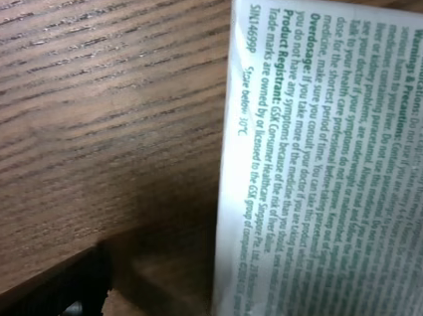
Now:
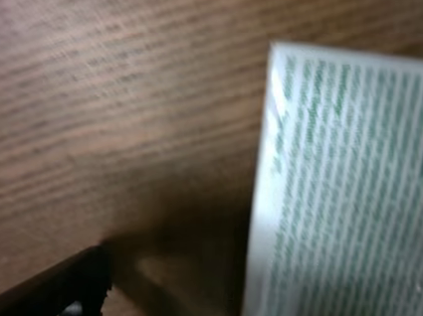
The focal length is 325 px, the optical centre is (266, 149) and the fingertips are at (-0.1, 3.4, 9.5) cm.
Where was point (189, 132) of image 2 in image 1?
[159, 101]
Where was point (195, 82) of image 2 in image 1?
[162, 47]
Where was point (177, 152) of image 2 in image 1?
[147, 123]
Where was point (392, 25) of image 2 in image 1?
out of view
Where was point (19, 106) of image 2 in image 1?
out of view
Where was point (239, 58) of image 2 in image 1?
[208, 19]
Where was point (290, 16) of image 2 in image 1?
out of view
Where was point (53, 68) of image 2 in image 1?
[7, 32]
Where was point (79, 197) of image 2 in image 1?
[45, 173]
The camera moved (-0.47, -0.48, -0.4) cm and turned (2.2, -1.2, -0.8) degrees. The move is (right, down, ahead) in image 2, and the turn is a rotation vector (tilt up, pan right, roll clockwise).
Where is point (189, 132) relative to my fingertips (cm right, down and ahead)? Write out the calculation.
In image 1: (159, 101)
Lens distortion: small
With the camera's turn undone = (159, 101) rotated by (-2.2, 1.2, 0.8) degrees = (168, 113)
Parallax in x = 168 - 189 = -21 px
Pixels from centre = 168 - 266 = -98 px
Depth = (focal length × move right - pixels from centre × move ahead) / parallax = (325 × (-0.47) - (-98) × (-0.4)) / (-21) = (-152.75 - 39.2) / (-21) = -191.95 / (-21) = 9.1 cm
Right of the camera = (x - centre x) × depth / focal length = (189 - 266) × 9.1 / 325 = -2.2 cm
Down from the camera = (y - centre y) × depth / focal length = (132 - 149) × 9.1 / 325 = -0.5 cm
From the fingertips = (right, down, depth) - fingertips = (-2.2, -0.5, 9.1) - (-0.1, 3.4, 9.5) = (-2.1, -3.9, -0.4) cm
Would the fingertips close on that exact spot? no
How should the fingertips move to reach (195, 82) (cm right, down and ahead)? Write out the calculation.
In image 1: (162, 47)
Lens distortion: small
With the camera's turn undone = (162, 47) rotated by (-2.2, 1.2, 0.8) degrees = (172, 60)
Parallax in x = 172 - 195 = -23 px
Pixels from centre = 172 - 266 = -94 px
Depth = (focal length × move right - pixels from centre × move ahead) / parallax = (325 × (-0.47) - (-94) × (-0.4)) / (-23) = (-152.75 - 37.6) / (-23) = -190.35 / (-23) = 8.3 cm
Right of the camera = (x - centre x) × depth / focal length = (195 - 266) × 8.3 / 325 = -1.8 cm
Down from the camera = (y - centre y) × depth / focal length = (82 - 149) × 8.3 / 325 = -1.7 cm
From the fingertips = (right, down, depth) - fingertips = (-1.8, -1.7, 8.3) - (-0.1, 3.4, 9.5) = (-1.7, -5.1, -1.2) cm
Would the fingertips close on that exact spot? no
